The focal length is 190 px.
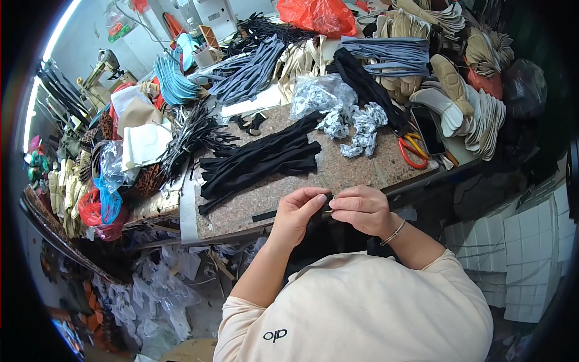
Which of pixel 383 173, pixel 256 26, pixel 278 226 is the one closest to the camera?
pixel 278 226

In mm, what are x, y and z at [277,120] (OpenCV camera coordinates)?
(-61, -165, 530)

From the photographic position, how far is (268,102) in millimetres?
579

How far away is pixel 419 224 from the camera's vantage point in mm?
1016

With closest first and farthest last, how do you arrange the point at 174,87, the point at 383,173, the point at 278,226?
the point at 278,226 → the point at 383,173 → the point at 174,87

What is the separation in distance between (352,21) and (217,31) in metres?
0.645

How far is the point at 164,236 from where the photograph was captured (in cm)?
108.7

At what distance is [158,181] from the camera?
0.498m

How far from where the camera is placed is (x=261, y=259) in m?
0.291

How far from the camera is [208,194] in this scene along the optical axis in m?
0.443

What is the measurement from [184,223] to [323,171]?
421 millimetres

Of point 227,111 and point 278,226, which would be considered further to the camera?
point 227,111

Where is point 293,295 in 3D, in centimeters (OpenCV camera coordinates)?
(-0.5, 17.2, 22.9)

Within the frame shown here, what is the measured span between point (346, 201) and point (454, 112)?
1.514 ft

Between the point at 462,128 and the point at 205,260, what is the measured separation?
1.540 metres

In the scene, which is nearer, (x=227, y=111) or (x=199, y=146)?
(x=199, y=146)

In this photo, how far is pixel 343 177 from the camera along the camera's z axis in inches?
17.33

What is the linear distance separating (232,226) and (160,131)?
47.1cm

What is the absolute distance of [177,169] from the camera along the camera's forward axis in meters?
0.501

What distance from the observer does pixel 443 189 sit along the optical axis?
96.3 centimetres

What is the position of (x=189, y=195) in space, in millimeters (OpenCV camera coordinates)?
(-325, 56, 486)

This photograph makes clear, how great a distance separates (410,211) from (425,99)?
32.46 inches
